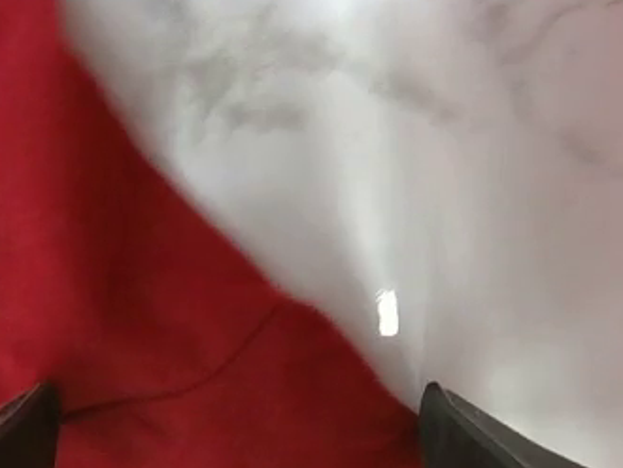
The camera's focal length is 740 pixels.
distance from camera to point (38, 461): 12.9 cm
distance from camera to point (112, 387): 14.5 cm
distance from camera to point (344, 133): 14.7 cm
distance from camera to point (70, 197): 14.5 cm
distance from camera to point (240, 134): 14.6 cm
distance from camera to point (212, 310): 14.5 cm
